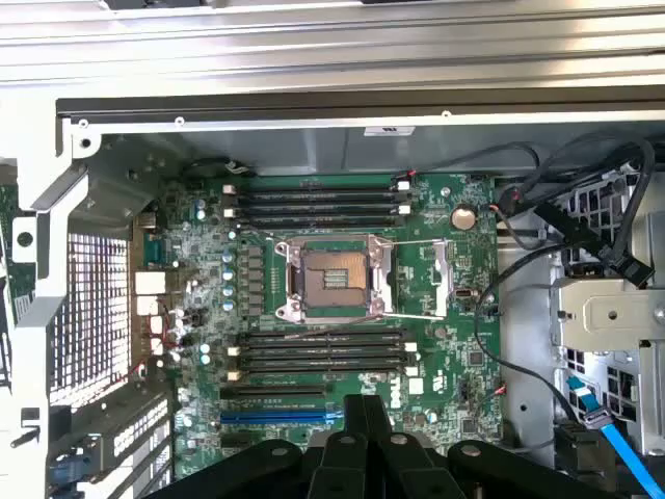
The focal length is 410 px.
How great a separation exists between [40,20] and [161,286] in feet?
0.947

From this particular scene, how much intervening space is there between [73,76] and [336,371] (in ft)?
1.204

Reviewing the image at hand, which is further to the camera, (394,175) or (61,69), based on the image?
(61,69)

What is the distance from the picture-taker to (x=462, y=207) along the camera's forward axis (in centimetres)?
35.6

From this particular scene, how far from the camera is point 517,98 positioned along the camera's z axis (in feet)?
0.688

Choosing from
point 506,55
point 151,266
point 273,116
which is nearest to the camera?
point 273,116

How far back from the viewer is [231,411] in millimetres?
353

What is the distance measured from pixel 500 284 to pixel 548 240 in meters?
0.075

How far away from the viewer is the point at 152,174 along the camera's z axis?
308 millimetres

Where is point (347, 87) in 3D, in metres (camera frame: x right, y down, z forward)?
(0.015, -0.155, 0.379)

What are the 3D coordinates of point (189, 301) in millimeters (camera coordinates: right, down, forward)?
(-124, 42, 358)

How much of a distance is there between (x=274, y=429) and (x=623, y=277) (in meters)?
0.293

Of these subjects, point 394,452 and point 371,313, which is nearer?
point 394,452

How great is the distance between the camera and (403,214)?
348 mm

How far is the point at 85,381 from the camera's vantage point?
0.263 m

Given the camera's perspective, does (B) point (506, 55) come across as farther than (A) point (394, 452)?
Yes

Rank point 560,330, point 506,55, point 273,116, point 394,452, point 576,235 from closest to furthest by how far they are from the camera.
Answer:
point 394,452, point 273,116, point 560,330, point 576,235, point 506,55

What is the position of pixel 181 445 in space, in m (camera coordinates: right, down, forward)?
(-0.131, 0.166, 0.353)

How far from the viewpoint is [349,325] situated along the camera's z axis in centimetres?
35.5

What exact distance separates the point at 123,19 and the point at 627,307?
0.484 metres

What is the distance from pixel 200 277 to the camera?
35.8 centimetres

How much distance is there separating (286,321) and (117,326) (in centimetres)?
13.2

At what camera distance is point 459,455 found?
10.0cm
